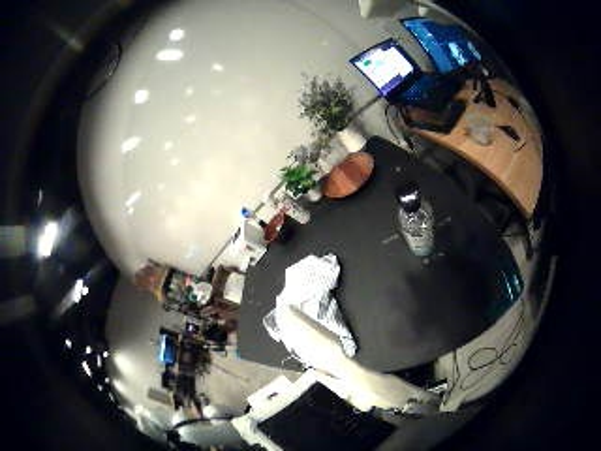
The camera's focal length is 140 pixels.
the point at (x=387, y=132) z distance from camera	65.7cm
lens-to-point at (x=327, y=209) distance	64.0cm
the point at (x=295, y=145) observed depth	74.5cm
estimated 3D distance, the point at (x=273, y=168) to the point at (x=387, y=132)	73.3cm
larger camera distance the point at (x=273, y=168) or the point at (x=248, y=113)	the point at (x=273, y=168)
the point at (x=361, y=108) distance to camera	57.8cm
